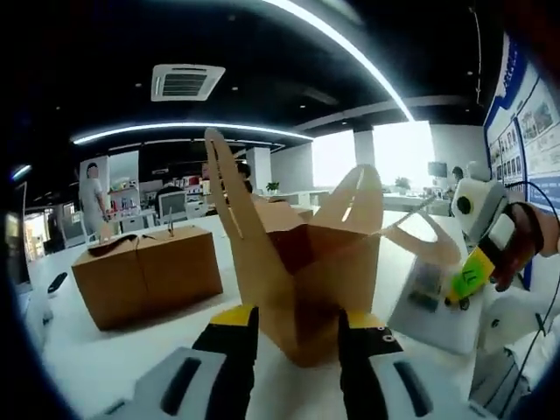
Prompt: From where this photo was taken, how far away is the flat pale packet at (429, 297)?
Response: 0.163 m, roughly.

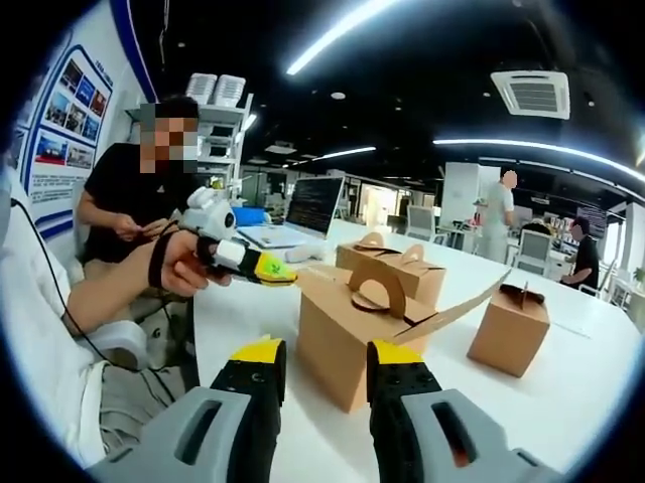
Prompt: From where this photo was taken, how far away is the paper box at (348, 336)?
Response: 0.141 m, roughly.

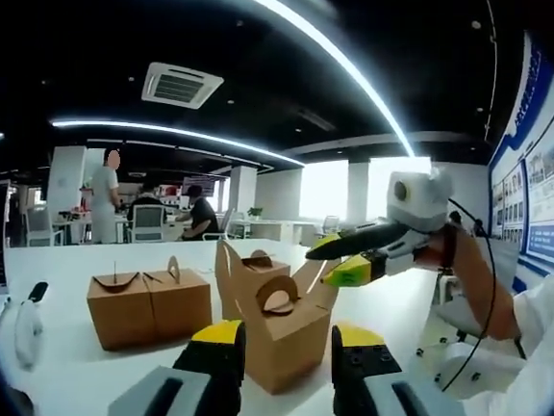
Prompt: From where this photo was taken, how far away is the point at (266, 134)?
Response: 4.019 m, roughly.

